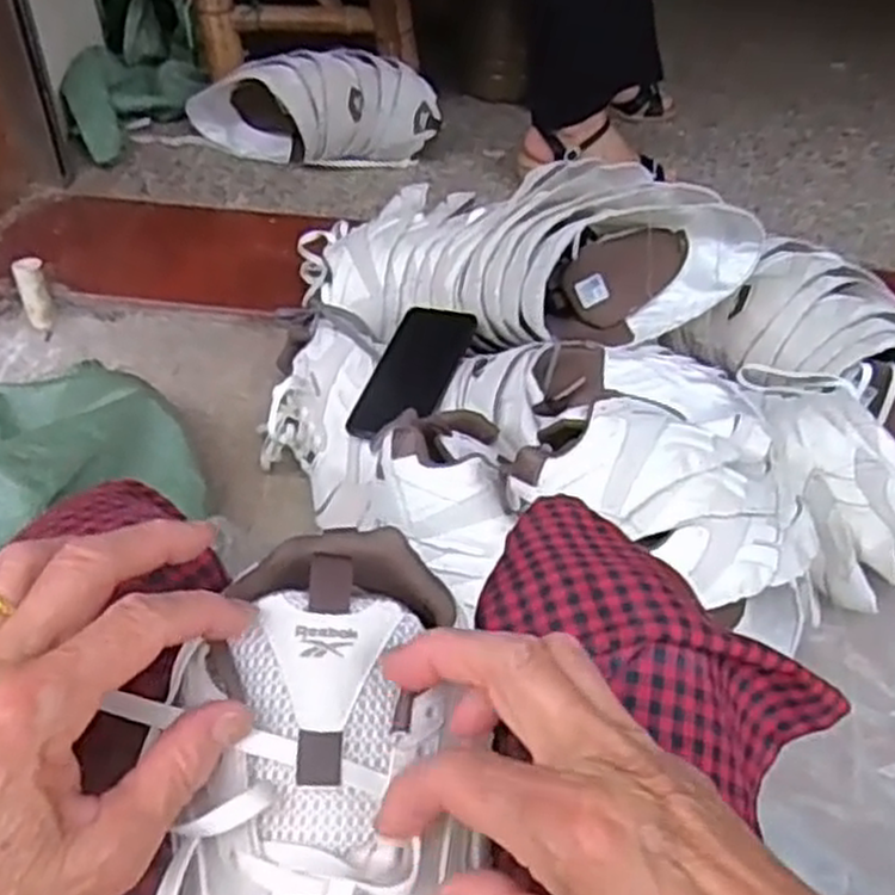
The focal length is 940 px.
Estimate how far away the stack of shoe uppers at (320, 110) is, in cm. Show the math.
Edges: (185, 107), (440, 107)
Actual size ≈ 35.8 cm
Size in the image = 440 - 185 = 255 px
Depth = focal length * actual size / size in the image = 940 * 35.8 / 255 = 132.0 cm
